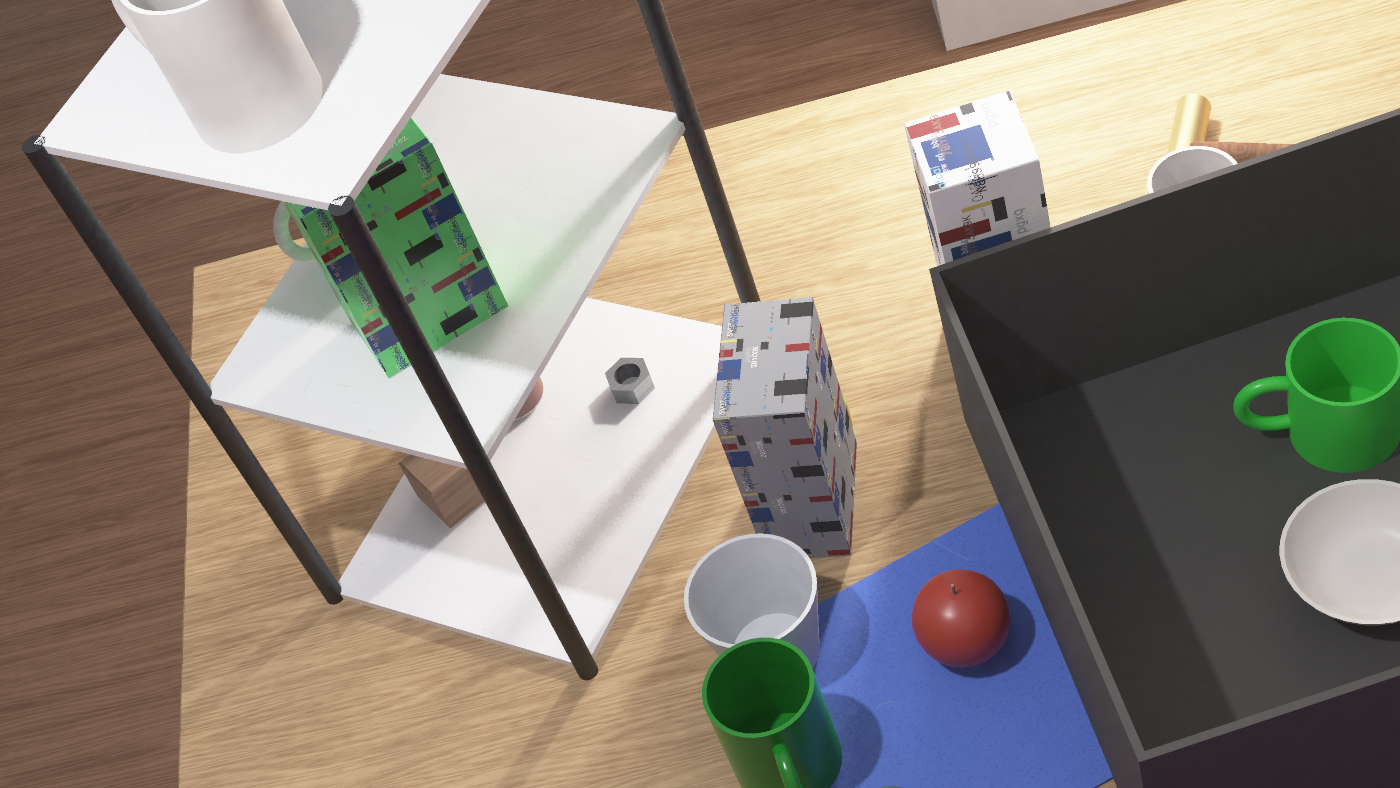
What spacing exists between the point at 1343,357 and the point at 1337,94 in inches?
11.68

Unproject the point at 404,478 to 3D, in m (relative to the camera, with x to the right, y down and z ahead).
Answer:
(-0.228, 0.065, 1.700)

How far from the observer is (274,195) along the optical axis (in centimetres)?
120.8

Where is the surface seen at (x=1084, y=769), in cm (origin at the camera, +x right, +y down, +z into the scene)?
(24.8, 24.2, 141.7)

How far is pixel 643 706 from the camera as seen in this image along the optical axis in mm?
1528

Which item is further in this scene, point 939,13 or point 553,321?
point 939,13

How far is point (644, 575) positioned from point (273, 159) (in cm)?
49.8

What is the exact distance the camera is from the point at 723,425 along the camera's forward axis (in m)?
1.455

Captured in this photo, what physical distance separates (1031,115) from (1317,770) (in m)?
0.682

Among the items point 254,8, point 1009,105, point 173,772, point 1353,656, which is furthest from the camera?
point 173,772

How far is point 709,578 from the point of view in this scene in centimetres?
150.0

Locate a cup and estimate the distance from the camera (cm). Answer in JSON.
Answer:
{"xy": [755, 594], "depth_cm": 152.9}

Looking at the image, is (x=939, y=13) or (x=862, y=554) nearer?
(x=862, y=554)

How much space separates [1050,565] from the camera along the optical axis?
1346mm

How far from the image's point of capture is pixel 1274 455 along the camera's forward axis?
152.9 cm

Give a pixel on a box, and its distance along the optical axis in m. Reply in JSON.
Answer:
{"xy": [786, 425], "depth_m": 1.449}

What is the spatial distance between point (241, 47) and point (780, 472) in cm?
49.5

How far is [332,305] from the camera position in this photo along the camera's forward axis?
58.58 inches

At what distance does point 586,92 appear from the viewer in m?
3.204
